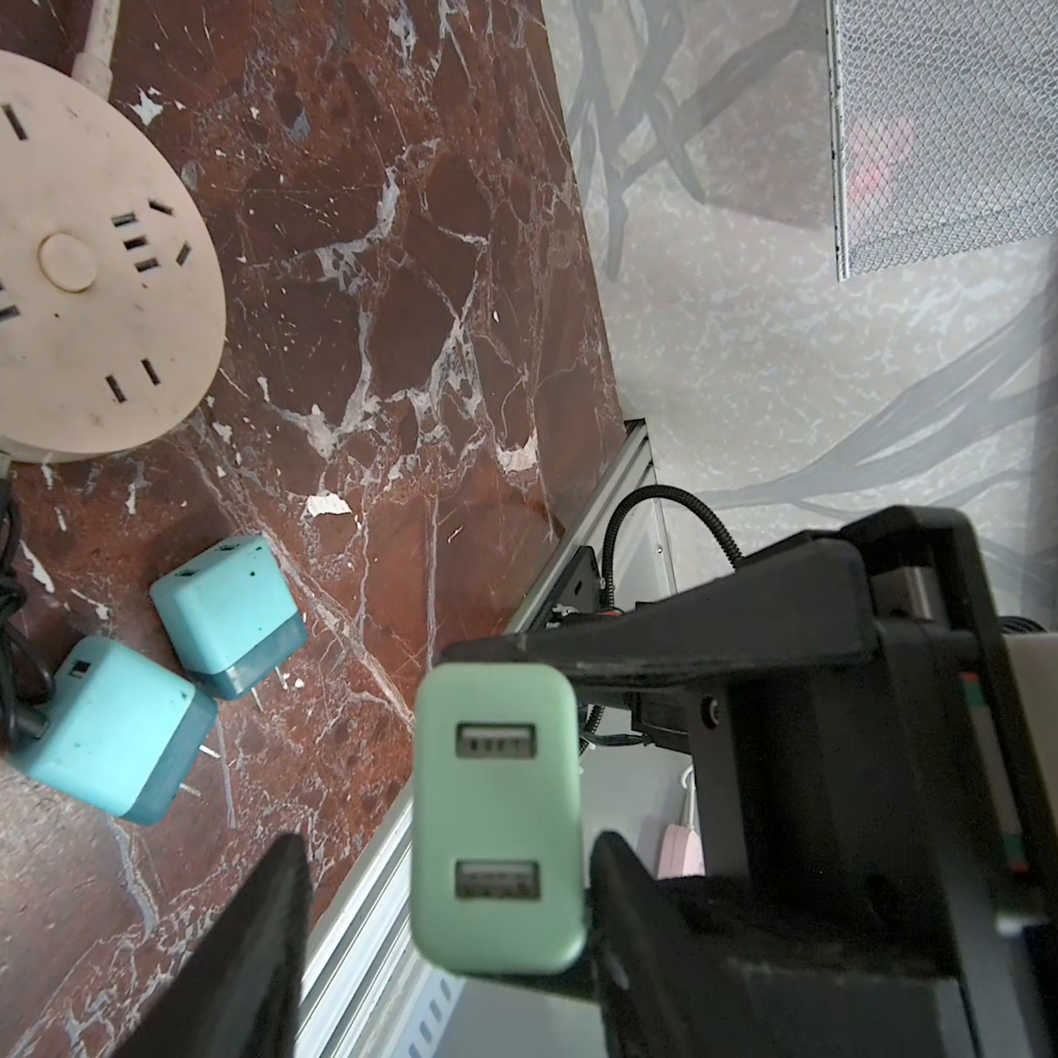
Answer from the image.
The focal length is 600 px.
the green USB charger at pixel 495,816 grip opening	2.5 cm.
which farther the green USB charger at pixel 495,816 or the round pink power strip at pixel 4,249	The round pink power strip.
